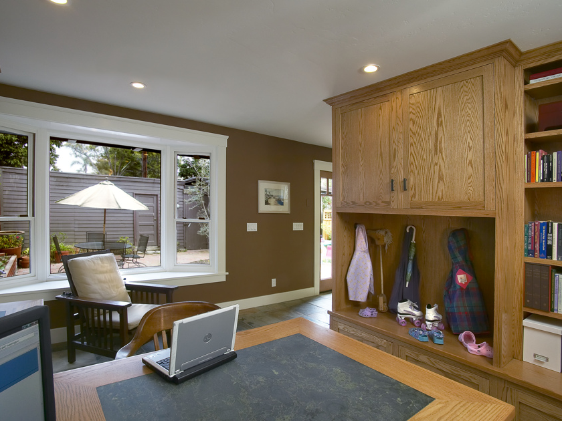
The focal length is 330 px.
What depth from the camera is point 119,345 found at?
2771 millimetres

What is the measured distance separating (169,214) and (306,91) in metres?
2.16

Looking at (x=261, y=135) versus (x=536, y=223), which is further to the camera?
(x=261, y=135)

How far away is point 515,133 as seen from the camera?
2074mm

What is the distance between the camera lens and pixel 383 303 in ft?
9.77

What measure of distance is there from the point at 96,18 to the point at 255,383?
80.1 inches

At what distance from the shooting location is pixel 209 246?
415 cm

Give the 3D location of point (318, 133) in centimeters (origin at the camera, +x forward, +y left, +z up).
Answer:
(446, -51, 104)

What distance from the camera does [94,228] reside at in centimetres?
358

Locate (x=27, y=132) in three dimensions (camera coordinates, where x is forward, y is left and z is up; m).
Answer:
(3.08, 2.40, 0.74)

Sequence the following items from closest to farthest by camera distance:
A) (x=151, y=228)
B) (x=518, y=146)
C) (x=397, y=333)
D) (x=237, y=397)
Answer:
(x=237, y=397) → (x=518, y=146) → (x=397, y=333) → (x=151, y=228)

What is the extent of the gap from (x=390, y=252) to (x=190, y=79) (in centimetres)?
231

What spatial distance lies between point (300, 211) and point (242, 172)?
1.16m

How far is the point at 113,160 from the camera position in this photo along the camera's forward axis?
3.69 meters

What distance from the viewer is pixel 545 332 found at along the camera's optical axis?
2.02 metres

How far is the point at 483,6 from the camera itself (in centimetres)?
170

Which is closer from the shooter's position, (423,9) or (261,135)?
(423,9)

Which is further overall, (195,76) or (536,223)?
(195,76)

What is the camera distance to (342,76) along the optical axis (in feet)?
8.50

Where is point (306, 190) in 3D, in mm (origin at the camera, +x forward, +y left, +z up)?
(5060, -390, 301)

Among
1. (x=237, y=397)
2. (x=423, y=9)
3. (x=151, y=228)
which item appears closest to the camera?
(x=237, y=397)

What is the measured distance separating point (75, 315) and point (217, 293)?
5.26 feet

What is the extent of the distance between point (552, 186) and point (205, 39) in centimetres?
227
